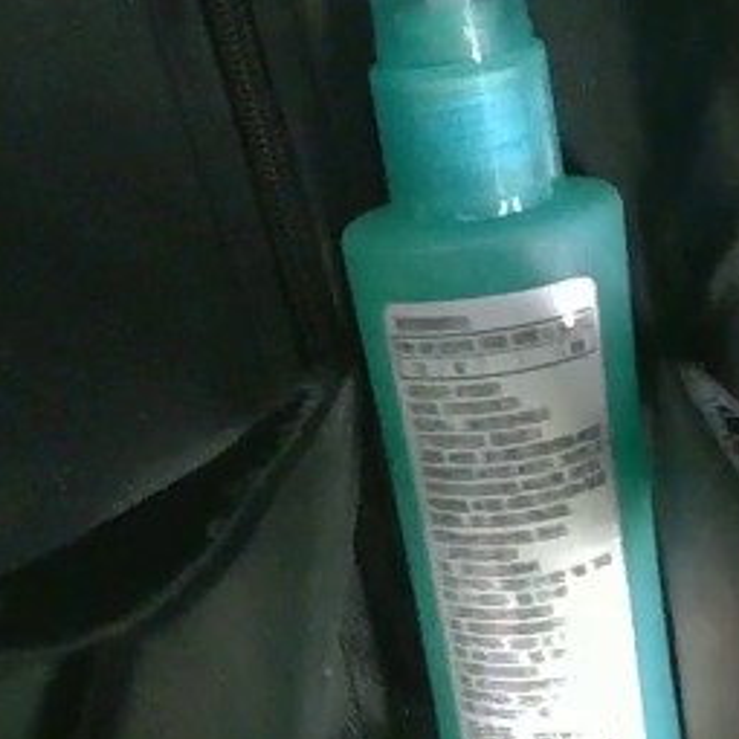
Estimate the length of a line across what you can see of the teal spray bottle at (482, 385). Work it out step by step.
Actual size ≈ 2.9 cm
Edge pixels: (377, 399), (633, 367)
Apparent size = √((633 - 377)² + (399 - 367)²) = 258 px
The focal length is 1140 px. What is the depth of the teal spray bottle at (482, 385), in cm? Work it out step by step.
Depth = focal length × actual size / apparent size = 1140 × 2.9 / 258 = 12.8 cm
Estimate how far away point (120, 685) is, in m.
0.060
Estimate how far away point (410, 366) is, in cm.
12.7
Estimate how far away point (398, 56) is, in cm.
12.0
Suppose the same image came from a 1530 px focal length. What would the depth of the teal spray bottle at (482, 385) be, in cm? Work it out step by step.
Depth = focal length × actual size / apparent size = 1530 × 2.9 / 258 = 17.2 cm
